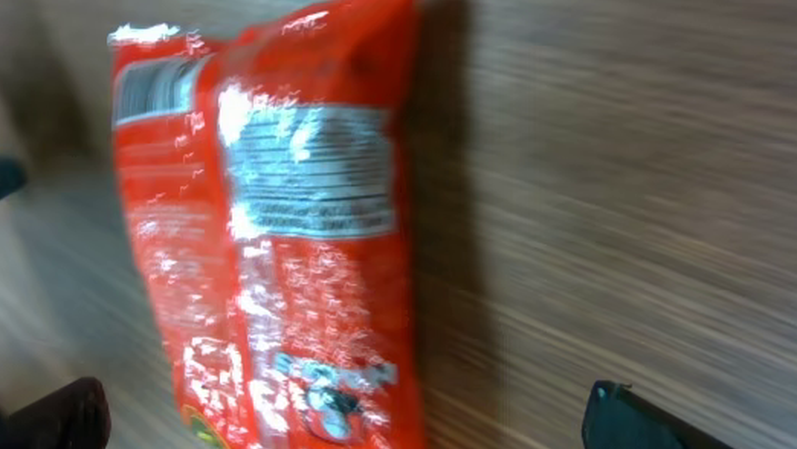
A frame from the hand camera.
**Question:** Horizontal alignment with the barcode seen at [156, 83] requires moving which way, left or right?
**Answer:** left

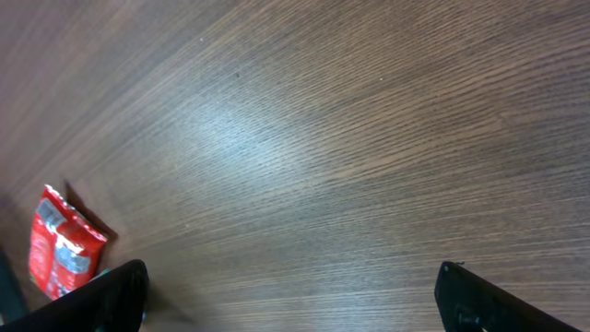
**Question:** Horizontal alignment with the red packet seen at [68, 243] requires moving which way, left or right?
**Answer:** left

